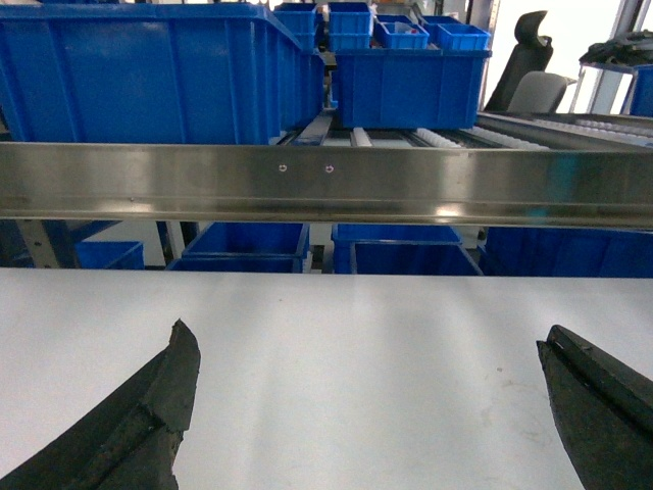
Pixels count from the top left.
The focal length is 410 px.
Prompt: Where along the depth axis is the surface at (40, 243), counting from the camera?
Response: about 72.9 cm

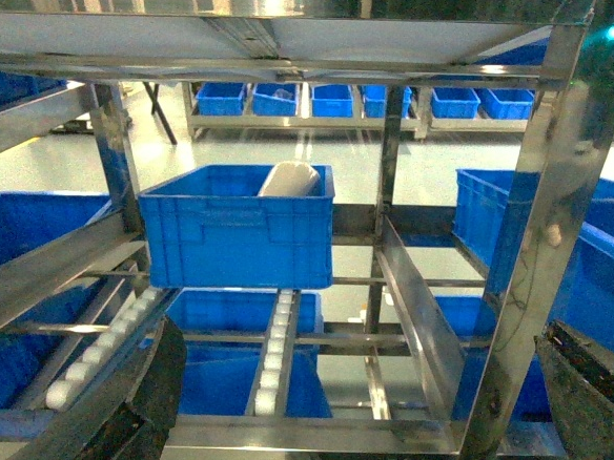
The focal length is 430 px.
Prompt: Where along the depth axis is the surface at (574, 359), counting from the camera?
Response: about 8.3 cm

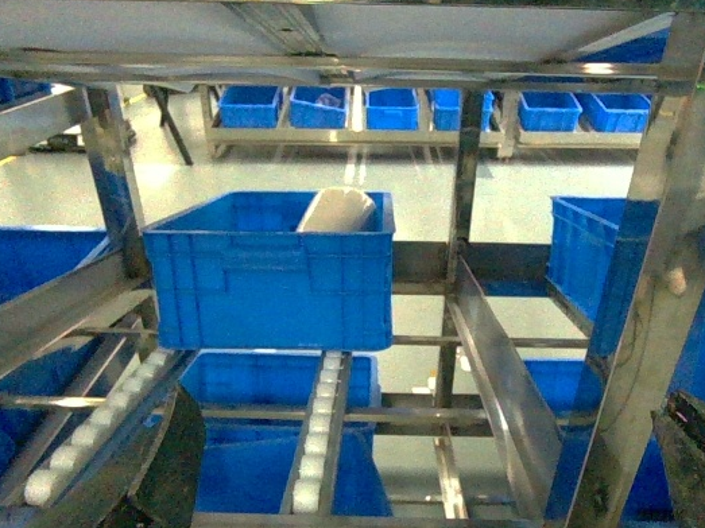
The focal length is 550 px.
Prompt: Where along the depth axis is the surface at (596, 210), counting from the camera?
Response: about 106.1 cm

